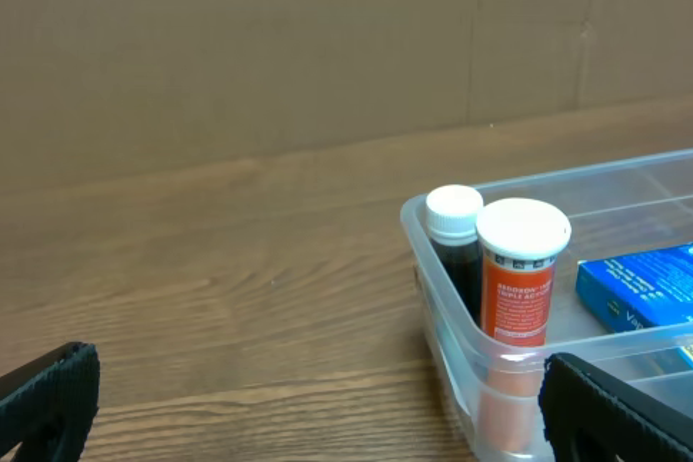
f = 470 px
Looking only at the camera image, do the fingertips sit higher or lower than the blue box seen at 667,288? Lower
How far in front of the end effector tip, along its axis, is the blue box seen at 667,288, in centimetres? 15.3
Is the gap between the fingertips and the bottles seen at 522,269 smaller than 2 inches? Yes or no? No
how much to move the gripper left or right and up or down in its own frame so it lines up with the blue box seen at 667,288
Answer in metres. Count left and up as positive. -0.207, -0.091
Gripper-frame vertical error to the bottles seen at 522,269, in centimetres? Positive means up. -2.3
